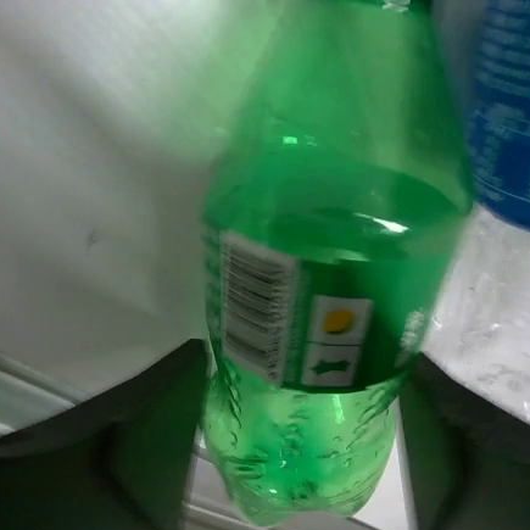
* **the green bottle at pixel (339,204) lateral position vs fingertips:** 1.0 centimeters right
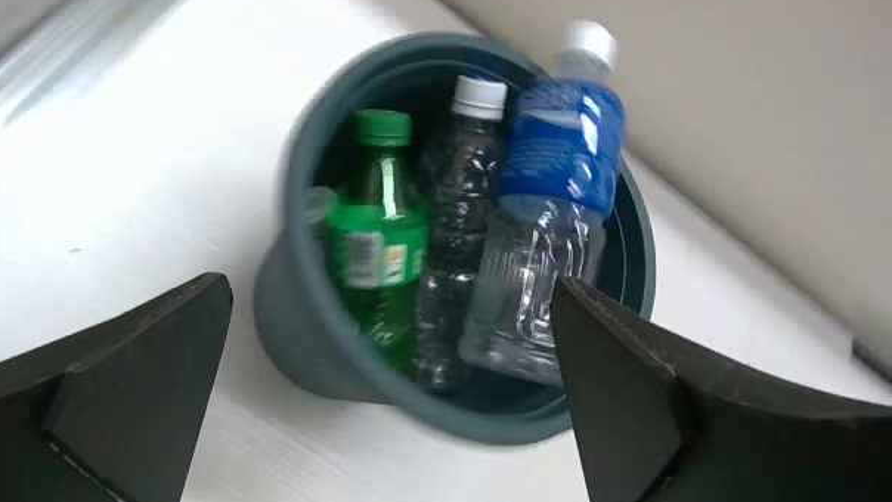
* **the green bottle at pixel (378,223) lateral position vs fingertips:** 1.2 centimeters left
